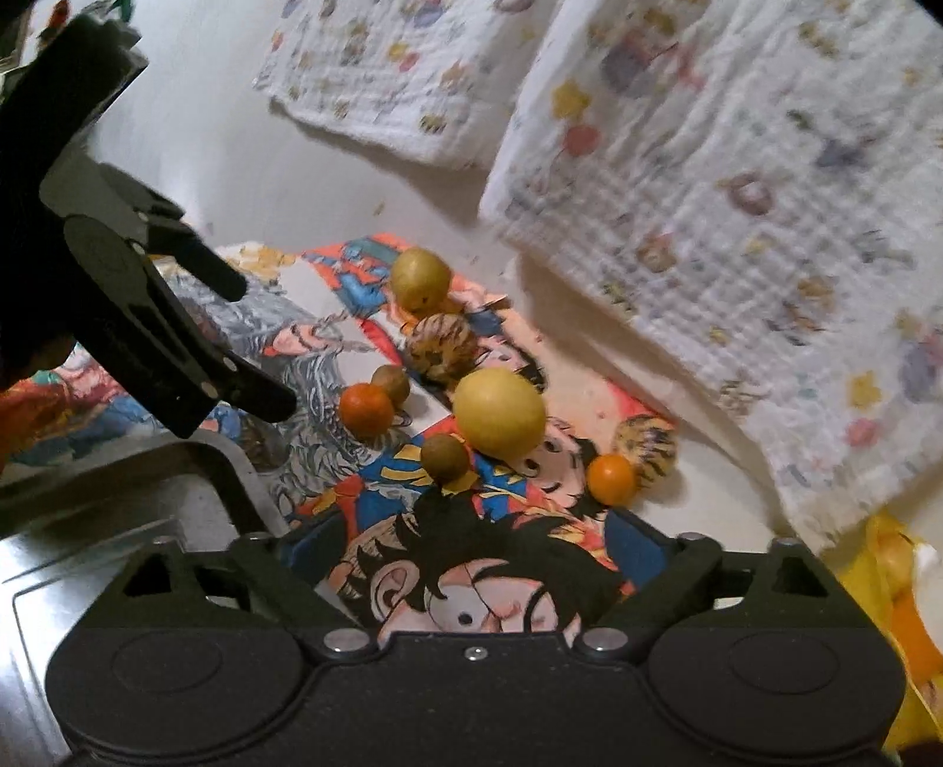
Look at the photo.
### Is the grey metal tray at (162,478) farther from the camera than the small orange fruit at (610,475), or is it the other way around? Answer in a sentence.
The more distant is the small orange fruit.

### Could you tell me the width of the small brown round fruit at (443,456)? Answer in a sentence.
I'd estimate 0.027 m.

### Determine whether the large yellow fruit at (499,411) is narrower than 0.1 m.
yep

